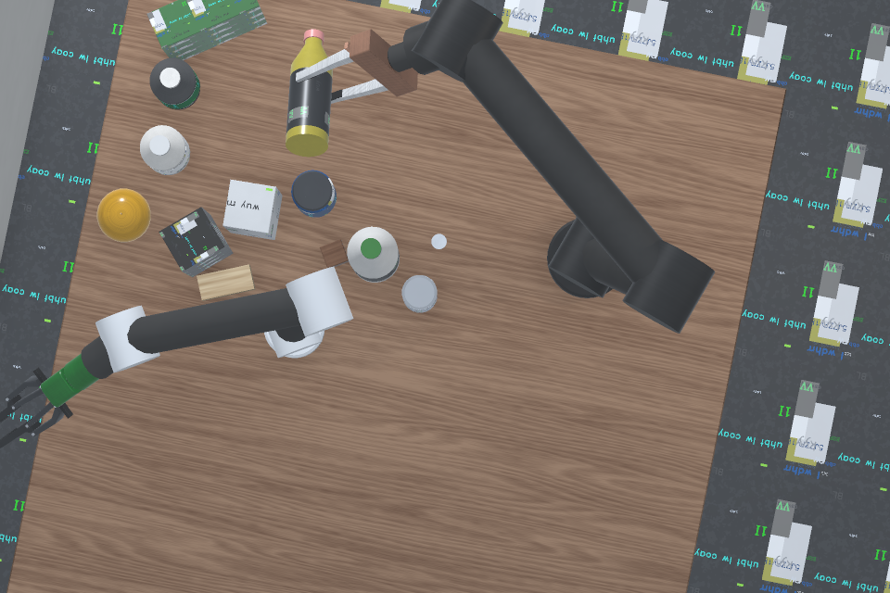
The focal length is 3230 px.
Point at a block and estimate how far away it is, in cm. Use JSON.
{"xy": [225, 283], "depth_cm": 495.5}
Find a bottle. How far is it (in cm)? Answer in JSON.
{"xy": [309, 101], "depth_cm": 474.6}
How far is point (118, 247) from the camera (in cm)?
499.0
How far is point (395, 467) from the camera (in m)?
4.978
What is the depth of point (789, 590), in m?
5.736
